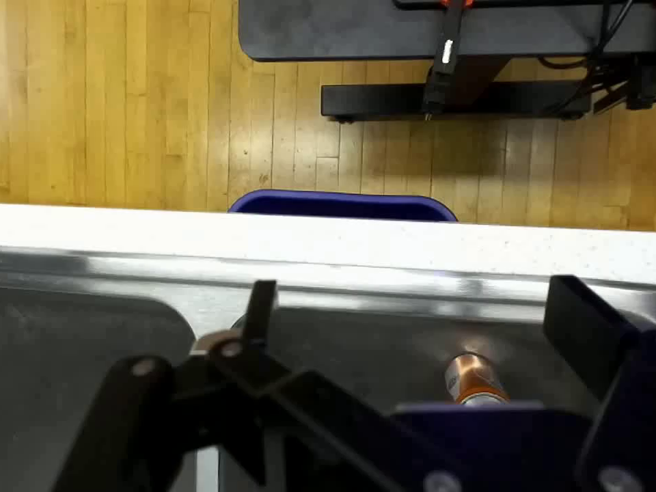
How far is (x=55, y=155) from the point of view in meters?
1.38

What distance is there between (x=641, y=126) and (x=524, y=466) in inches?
55.42

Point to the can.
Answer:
(471, 376)

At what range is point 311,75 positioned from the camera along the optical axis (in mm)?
1300

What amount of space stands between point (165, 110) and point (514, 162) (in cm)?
93.0

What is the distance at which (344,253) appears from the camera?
493mm

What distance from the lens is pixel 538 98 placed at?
3.564ft

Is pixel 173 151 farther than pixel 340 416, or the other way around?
pixel 173 151

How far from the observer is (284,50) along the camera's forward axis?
0.73 m

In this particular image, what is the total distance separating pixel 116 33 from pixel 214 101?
333 millimetres

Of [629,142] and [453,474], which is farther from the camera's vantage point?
[629,142]

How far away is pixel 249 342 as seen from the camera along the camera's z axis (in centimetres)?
12.1

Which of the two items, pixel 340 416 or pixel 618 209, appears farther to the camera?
pixel 618 209

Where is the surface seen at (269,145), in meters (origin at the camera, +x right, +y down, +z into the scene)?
(-0.155, -0.268, 1.327)

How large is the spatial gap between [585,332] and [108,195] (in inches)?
55.81

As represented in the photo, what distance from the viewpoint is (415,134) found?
1.31 m

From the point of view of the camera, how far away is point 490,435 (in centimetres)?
9.2

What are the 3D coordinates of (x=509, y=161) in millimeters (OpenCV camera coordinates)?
(466, -217, 1301)
